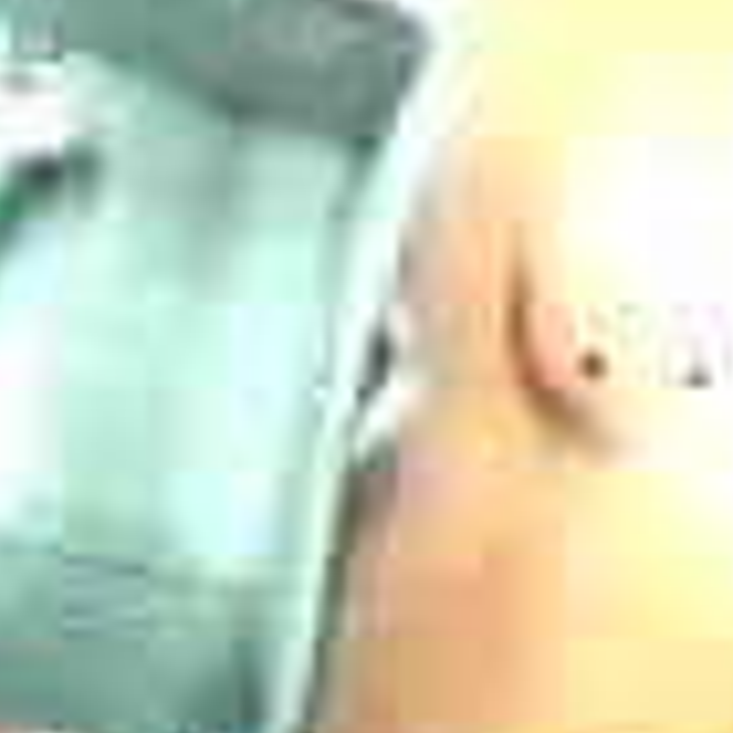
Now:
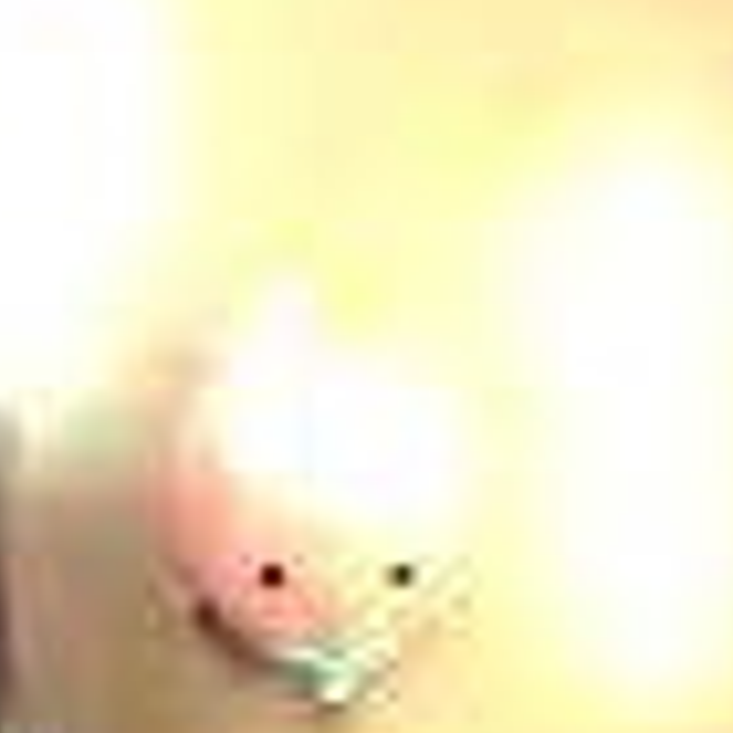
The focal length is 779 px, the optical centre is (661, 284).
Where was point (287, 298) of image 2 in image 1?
[635, 136]
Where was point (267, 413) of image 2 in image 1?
[656, 224]
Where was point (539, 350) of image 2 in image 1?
out of view
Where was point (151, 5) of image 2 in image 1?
out of view
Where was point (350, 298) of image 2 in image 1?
[683, 145]
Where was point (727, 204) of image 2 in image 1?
out of view
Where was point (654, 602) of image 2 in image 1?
out of view
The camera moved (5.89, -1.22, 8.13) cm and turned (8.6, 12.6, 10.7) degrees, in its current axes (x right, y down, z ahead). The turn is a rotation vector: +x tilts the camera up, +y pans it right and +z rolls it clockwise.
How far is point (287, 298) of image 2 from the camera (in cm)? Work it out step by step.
Match in image 1: (635, 136)
Lens distortion: too large to triangulate
Estimated depth ≈ 35.1 cm
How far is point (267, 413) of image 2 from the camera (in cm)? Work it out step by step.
Match in image 1: (656, 224)
Lens distortion: too large to triangulate
Estimated depth ≈ 24.6 cm
